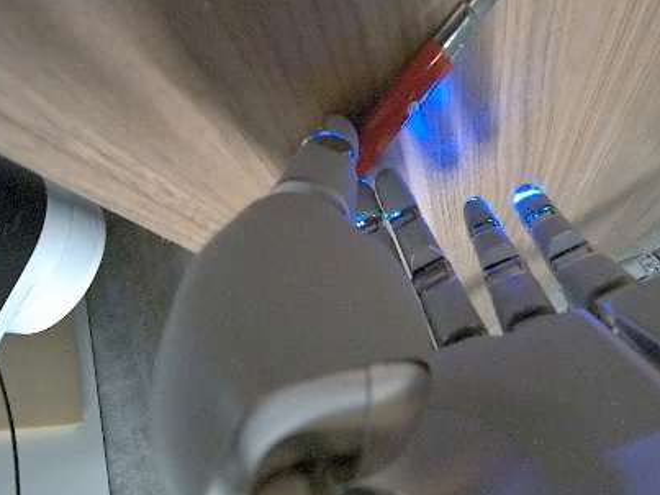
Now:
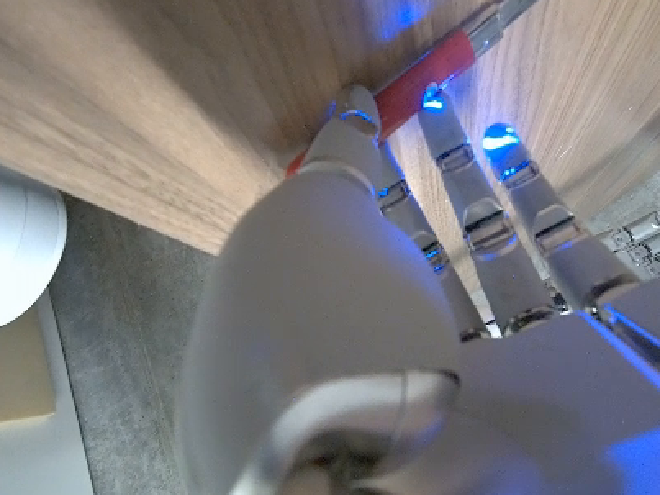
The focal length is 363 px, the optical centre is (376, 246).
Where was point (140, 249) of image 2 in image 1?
[172, 268]
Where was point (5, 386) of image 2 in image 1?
[40, 393]
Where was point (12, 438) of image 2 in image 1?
[42, 445]
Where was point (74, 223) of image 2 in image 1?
[113, 242]
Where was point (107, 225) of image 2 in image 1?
[144, 244]
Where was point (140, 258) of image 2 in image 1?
[171, 276]
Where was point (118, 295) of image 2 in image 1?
[149, 311]
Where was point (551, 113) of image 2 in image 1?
[564, 143]
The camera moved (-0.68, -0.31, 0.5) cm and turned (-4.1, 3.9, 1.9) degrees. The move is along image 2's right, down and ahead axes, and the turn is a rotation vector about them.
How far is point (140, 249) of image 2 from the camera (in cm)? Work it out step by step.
Match in image 1: (172, 268)
Lens distortion: small
With the camera's turn undone = (172, 268) rotated by (4.1, -3.9, -1.9) degrees = (139, 250)
Parallax in x = 139 − 140 = -1 px, too small to triangulate
Estimated depth ≈ 116.7 cm
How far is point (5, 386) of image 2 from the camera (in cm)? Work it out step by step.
Match in image 1: (40, 393)
Lens distortion: small, but non-square pixels can throw off triangulation
Estimated depth ≈ 85.2 cm
